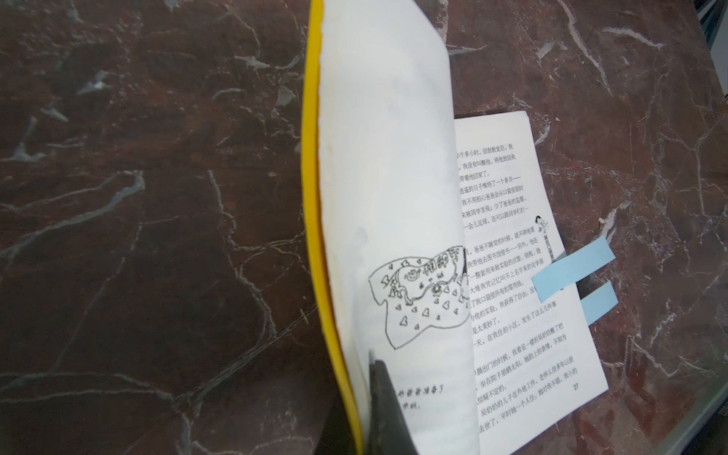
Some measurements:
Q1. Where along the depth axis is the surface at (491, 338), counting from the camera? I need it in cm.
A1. 17.1

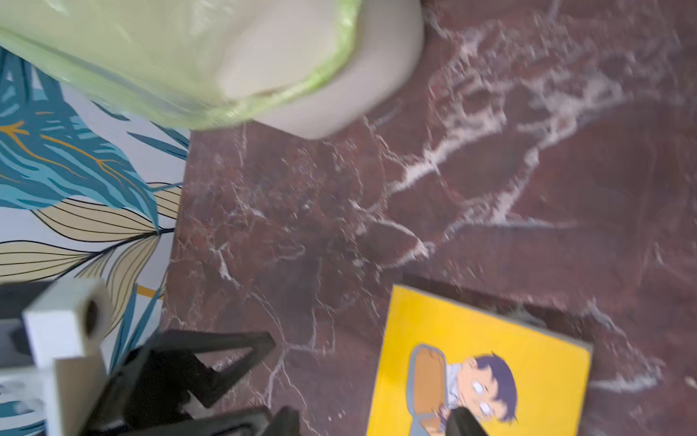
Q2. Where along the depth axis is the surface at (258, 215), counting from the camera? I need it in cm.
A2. 46.0

